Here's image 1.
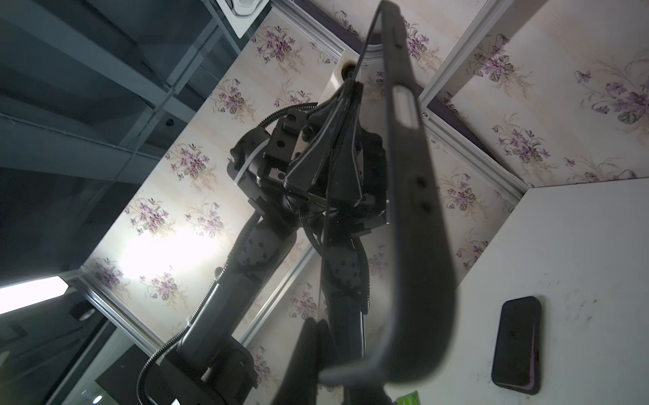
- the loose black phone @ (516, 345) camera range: 38.6 centimetres.
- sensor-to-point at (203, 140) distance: 73.4 centimetres.
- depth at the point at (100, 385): 71.1 centimetres.
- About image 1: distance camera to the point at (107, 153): 205.4 centimetres.
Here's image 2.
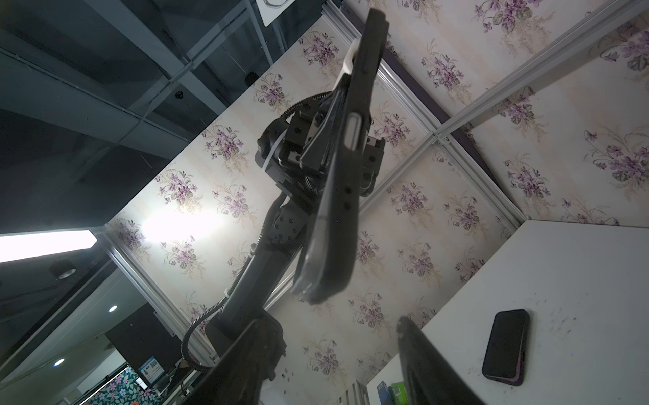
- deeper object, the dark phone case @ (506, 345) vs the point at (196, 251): The point at (196, 251).
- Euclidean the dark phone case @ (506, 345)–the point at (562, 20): 57.7 centimetres.
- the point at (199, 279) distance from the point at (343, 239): 84.4 centimetres.
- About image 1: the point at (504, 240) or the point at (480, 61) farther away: The point at (504, 240).
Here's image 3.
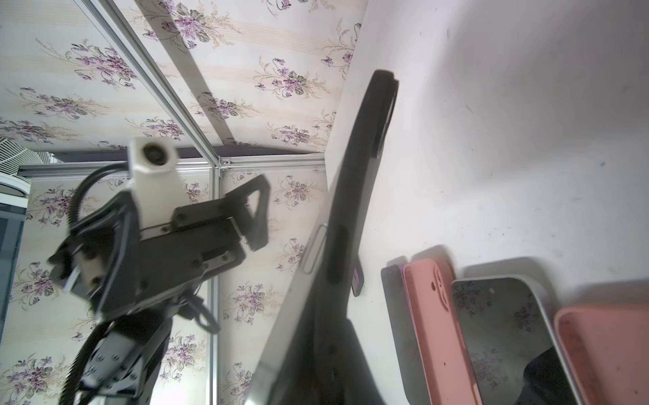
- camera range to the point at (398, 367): 31.4 centimetres.
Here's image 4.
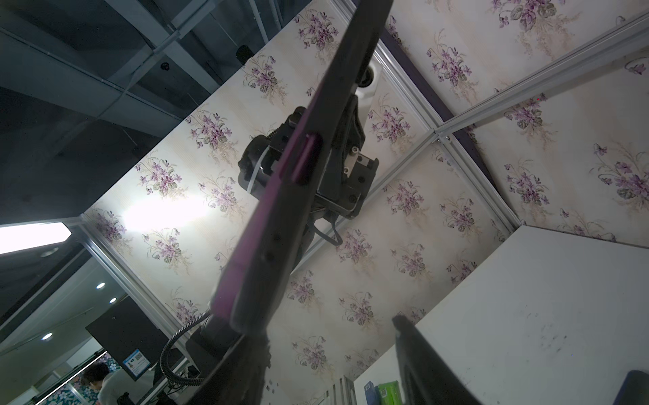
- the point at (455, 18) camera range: 52.5 centimetres.
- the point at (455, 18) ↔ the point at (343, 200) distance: 57.1 centimetres.
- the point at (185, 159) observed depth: 71.4 centimetres.
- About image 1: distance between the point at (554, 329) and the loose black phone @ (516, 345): 6.0 centimetres.
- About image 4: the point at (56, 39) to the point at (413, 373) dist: 303.5 centimetres.
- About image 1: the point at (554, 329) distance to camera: 36.3 centimetres.
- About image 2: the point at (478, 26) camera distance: 51.0 centimetres.
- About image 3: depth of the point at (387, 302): 31.6 centimetres.
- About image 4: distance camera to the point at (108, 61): 197.9 centimetres.
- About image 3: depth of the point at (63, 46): 43.3 centimetres.
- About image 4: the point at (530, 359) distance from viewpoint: 43.0 centimetres.
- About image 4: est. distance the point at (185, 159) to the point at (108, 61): 218.2 centimetres.
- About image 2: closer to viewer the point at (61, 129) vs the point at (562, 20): The point at (562, 20).
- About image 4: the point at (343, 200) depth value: 22.2 centimetres.
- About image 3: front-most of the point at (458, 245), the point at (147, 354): The point at (458, 245).
